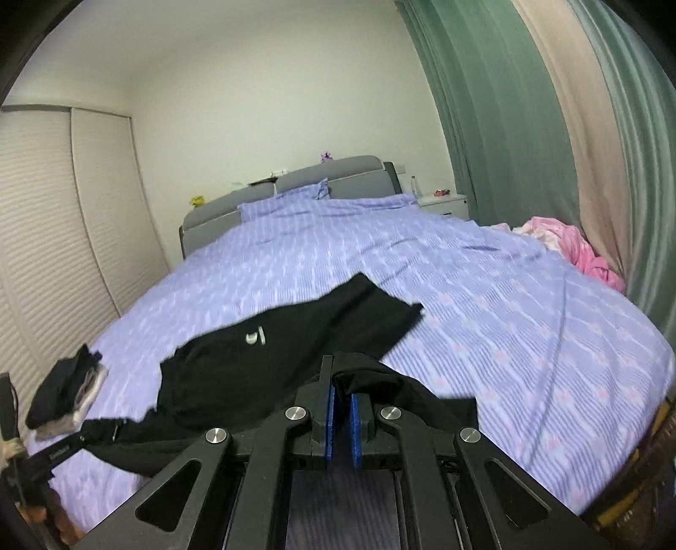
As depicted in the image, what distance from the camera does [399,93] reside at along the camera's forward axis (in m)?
1.772

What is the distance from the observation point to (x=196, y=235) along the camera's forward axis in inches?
75.67

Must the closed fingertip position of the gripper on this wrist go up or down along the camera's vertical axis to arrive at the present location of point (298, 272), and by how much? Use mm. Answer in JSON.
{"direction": "up", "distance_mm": 92}

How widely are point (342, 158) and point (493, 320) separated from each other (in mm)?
2055

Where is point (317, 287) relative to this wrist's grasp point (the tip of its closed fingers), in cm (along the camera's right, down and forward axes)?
(-6.1, -4.6, 54.2)

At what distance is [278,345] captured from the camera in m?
0.461

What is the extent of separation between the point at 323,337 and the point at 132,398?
0.458 m

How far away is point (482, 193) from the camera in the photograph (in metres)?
1.619

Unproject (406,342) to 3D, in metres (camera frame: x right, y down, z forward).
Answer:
(0.104, 0.082, 0.402)

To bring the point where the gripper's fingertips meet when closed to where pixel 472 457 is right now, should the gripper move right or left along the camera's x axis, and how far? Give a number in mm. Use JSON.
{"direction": "right", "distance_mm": 34}

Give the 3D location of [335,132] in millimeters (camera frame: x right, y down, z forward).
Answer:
(-48, -1360, 1949)

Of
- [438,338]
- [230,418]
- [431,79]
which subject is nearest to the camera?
[230,418]

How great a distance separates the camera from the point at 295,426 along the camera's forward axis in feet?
0.227

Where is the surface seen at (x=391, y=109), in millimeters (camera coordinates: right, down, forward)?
(446, -1584, 1845)

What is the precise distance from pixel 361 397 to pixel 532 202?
1544mm

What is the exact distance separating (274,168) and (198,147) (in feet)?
2.644

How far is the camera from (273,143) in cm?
196.2

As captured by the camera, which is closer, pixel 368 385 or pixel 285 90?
pixel 368 385

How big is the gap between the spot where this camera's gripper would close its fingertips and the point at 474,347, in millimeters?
299

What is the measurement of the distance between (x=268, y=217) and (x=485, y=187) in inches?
60.14

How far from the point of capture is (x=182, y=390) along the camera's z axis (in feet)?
1.219

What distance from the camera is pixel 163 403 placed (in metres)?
0.348

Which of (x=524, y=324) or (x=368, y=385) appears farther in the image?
(x=524, y=324)

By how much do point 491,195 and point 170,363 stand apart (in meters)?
1.947

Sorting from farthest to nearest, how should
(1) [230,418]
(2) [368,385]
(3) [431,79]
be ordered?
1. (3) [431,79]
2. (1) [230,418]
3. (2) [368,385]

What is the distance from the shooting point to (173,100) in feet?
5.352

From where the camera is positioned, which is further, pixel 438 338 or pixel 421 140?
pixel 421 140
